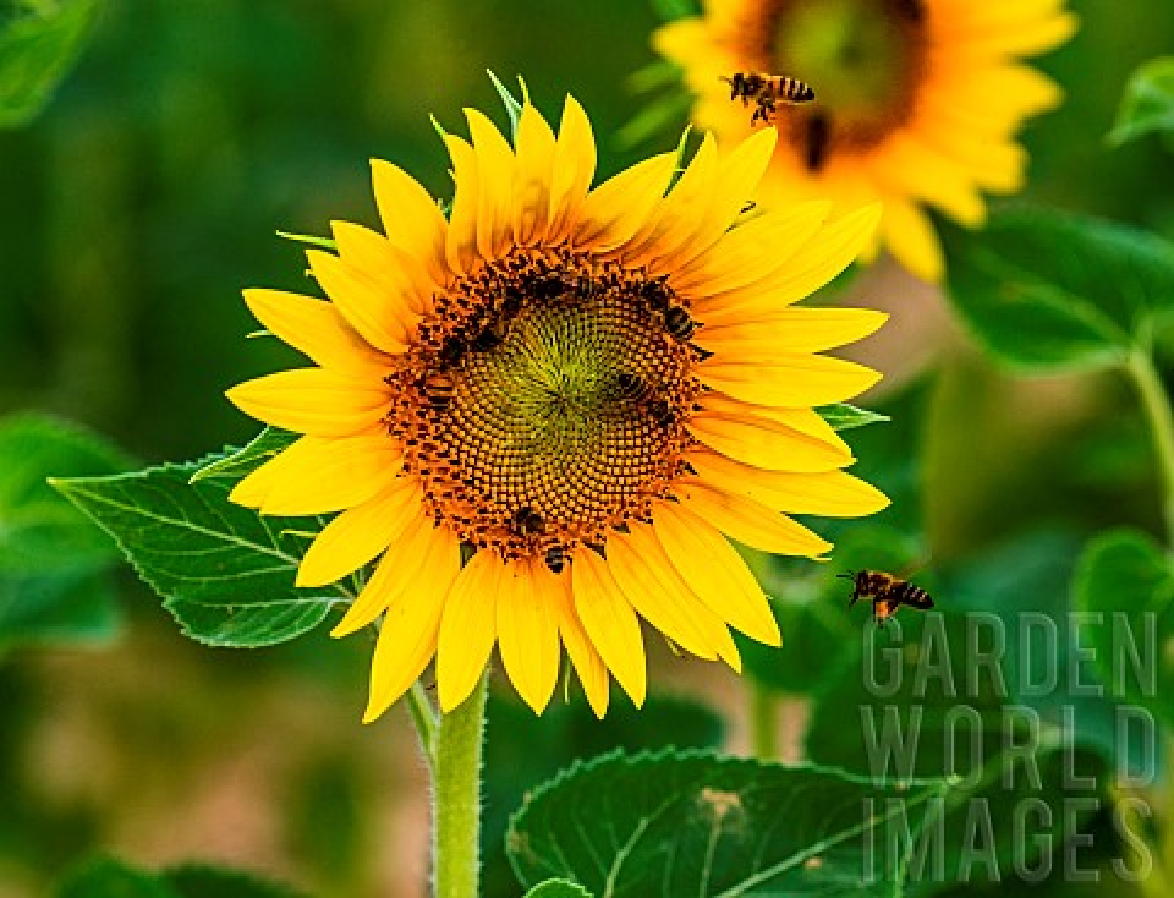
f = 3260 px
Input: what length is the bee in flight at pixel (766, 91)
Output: Around 13mm
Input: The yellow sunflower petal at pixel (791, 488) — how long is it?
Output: Around 27mm
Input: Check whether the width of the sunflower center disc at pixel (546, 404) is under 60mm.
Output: Yes
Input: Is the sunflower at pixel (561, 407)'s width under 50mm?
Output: No
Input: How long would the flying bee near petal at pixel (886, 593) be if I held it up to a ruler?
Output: Around 15mm
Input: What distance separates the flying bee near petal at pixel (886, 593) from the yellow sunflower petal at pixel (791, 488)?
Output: Around 32mm
